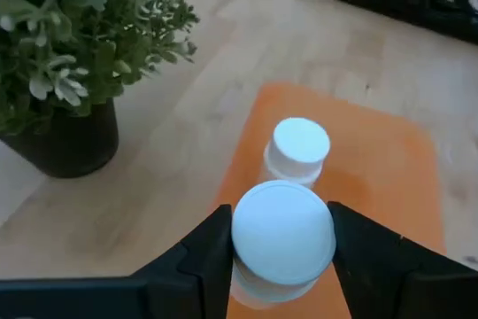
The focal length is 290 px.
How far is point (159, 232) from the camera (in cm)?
20.7
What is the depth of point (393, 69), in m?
0.362
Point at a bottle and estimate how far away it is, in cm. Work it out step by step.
Location: (296, 150)
Edge pixels: (266, 146), (324, 158)
Span in pixels = sqrt((324 - 266)^2 + (158 - 146)^2) = 59 px
Actual span ≈ 3.9 cm
Distance = focal length * actual span / span in pixels = 290 * 3.9 / 59 = 19.2 cm
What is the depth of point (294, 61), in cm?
34.2
